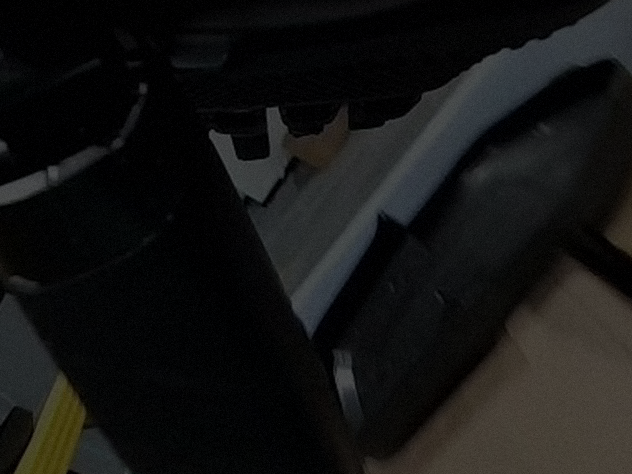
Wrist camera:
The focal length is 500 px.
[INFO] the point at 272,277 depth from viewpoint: 7.2 centimetres.
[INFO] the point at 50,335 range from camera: 5.8 centimetres.
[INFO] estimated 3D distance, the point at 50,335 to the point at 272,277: 3.1 centimetres.
